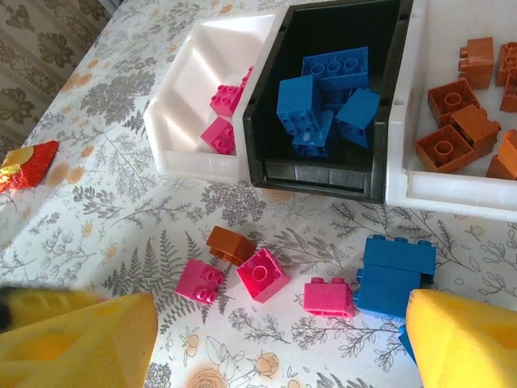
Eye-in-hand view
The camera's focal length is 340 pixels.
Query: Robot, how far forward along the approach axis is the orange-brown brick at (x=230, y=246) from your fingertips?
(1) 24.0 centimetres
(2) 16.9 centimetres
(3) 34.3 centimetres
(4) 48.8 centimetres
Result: (2)
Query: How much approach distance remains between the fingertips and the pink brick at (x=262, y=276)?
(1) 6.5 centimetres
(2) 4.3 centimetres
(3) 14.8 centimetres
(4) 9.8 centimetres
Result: (3)
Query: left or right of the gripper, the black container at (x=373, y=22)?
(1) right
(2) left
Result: (1)
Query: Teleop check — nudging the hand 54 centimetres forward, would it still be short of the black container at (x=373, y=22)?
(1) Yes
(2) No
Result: (2)
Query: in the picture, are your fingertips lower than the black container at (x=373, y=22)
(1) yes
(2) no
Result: (1)
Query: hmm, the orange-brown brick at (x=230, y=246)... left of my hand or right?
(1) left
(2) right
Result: (1)
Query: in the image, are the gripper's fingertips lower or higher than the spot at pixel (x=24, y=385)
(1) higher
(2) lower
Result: (1)
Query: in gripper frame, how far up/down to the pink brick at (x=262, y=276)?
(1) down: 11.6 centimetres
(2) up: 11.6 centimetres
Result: (1)
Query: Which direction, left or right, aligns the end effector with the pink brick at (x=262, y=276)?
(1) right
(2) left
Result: (2)
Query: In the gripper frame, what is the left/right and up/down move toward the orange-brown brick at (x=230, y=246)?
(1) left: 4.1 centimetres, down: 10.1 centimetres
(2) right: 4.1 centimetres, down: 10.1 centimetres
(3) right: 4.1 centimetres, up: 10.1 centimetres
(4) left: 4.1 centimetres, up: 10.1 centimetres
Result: (1)
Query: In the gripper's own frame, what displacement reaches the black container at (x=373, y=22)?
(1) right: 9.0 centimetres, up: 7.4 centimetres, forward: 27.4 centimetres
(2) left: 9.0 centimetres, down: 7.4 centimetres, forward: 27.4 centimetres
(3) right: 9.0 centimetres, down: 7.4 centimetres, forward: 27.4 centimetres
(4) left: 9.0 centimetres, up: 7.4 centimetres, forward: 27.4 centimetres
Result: (1)
